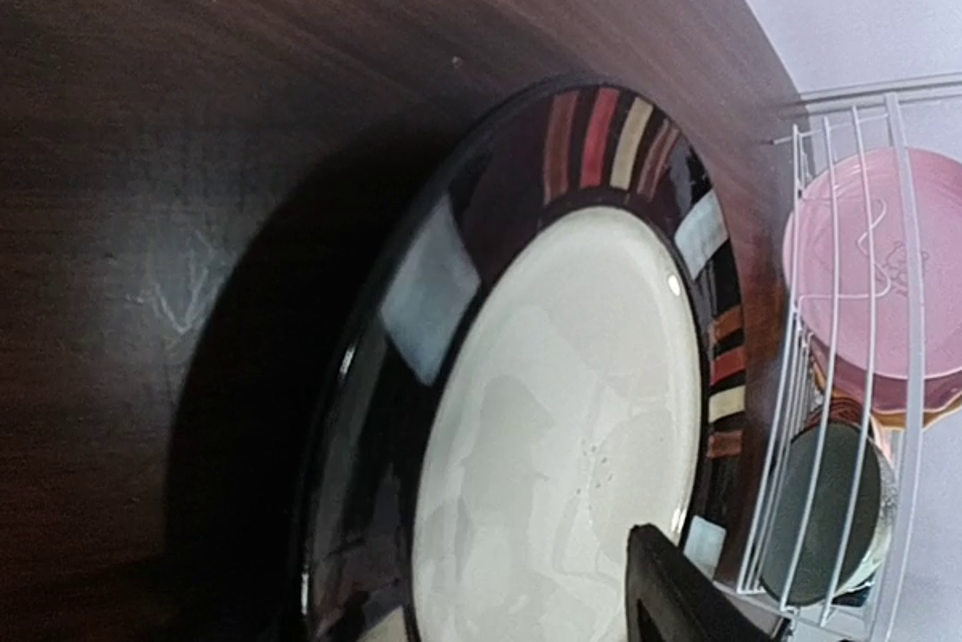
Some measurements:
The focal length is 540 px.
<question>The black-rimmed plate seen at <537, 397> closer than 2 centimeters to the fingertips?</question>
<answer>No</answer>
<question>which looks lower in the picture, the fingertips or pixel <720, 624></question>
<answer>Pixel <720, 624></answer>
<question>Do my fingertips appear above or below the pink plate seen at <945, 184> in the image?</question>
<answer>Below</answer>
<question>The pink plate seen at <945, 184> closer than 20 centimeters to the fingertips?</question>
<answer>No</answer>
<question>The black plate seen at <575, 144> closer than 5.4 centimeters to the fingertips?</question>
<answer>No</answer>
